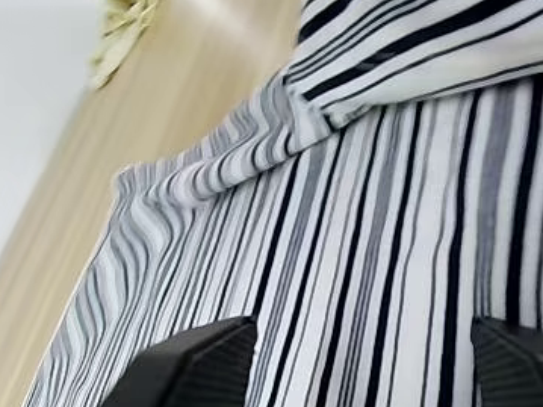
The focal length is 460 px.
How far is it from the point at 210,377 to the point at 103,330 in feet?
0.815

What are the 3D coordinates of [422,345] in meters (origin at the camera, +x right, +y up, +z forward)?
(0.039, -0.037, 0.113)

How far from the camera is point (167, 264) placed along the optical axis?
27.3 centimetres

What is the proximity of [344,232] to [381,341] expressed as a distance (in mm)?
46

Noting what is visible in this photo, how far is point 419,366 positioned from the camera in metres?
0.110

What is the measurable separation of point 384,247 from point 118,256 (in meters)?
0.241

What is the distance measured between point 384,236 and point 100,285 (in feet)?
0.838

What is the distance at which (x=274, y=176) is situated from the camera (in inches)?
8.50

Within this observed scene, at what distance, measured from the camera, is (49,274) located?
461 mm

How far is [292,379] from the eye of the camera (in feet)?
0.479

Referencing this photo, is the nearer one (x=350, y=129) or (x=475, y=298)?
(x=475, y=298)

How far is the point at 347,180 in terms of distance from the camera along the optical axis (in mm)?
169

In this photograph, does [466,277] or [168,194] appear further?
[168,194]

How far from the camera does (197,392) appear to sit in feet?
0.234

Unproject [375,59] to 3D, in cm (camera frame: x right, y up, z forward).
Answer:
(3.7, 5.0, 16.7)

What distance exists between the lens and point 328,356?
0.138m

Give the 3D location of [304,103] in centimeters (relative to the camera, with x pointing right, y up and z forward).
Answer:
(1.5, 4.1, 20.0)

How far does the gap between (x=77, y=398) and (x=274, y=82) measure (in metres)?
0.214

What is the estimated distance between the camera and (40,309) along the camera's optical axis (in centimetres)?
43.7

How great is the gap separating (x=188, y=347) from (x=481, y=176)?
3.53 inches

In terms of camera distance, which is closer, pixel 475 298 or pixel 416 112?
pixel 475 298

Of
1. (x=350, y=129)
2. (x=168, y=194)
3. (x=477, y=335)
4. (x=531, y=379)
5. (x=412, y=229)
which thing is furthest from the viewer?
(x=168, y=194)

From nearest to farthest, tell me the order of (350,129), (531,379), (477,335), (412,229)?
(531,379) → (477,335) → (412,229) → (350,129)
